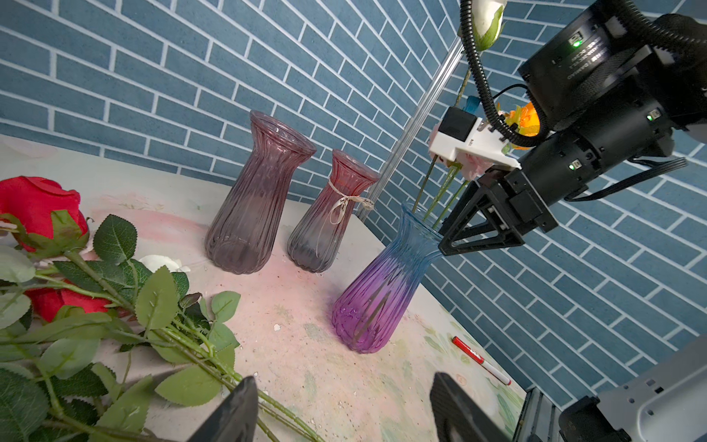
**Give me the range from the camera to the blue-to-purple vase at pixel (382, 291). Use centimetres. Just the number.**
37.3

**In terms of depth, which comes first from the camera: point (574, 302) or the red-tinted vase at pixel (332, 218)?**
red-tinted vase at pixel (332, 218)

**Can you tell how far point (458, 115) is from the camera in centimetres? Just the number.**
23.6

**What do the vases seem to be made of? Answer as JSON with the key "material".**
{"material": "glass"}

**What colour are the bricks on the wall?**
The bricks are blue-grey.

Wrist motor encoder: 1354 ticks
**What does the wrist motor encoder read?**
The wrist motor encoder reads 1354 ticks.

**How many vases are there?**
There are three vases.

**Point (131, 186) or point (242, 66), farther from camera?**
point (242, 66)

